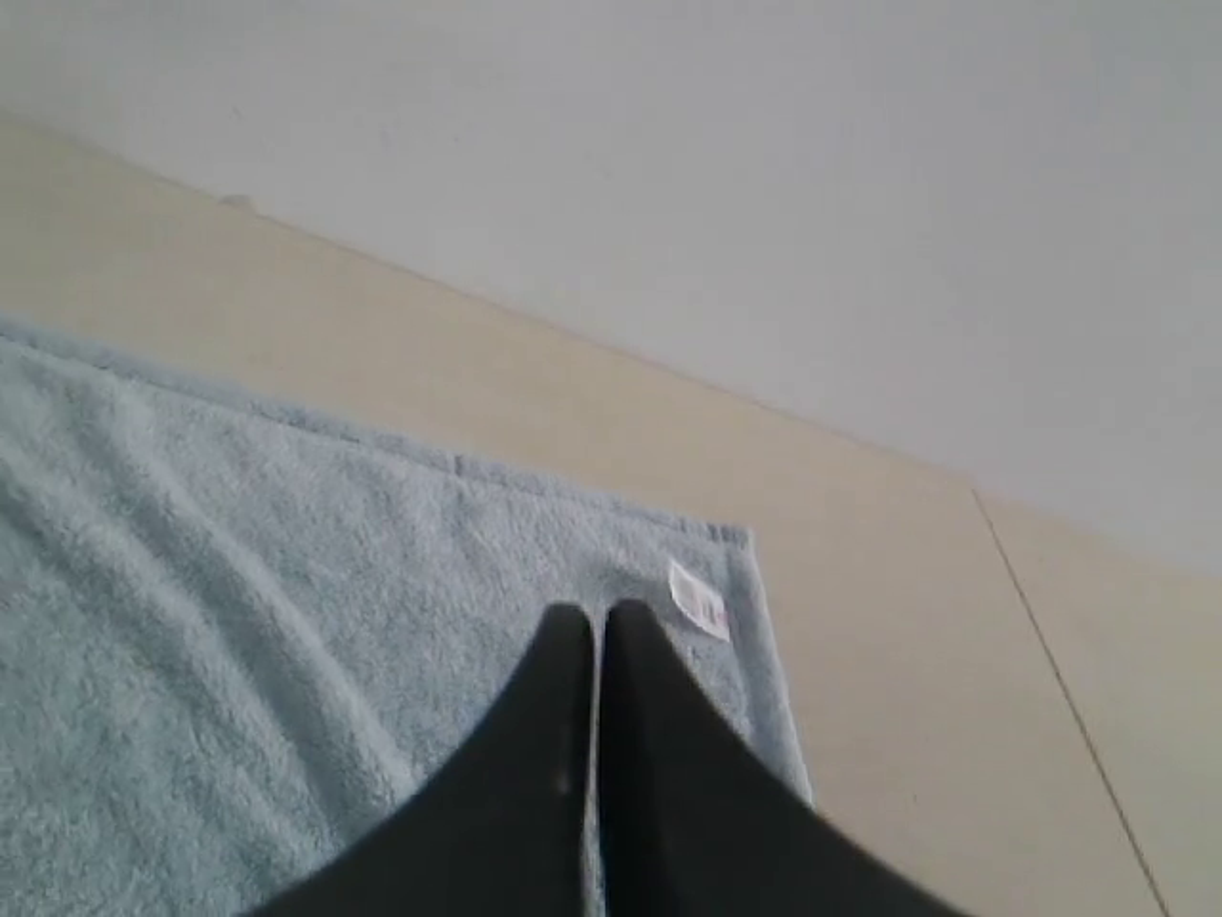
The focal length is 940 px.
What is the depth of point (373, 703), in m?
0.381
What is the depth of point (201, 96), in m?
0.620
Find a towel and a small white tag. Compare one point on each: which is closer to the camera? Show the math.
Towel: at (287, 610), depth ≈ 40.4 cm
Small white tag: at (699, 598), depth ≈ 51.2 cm
Compare the depths: 40.4 < 51.2
Answer: towel
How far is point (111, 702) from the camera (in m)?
0.341
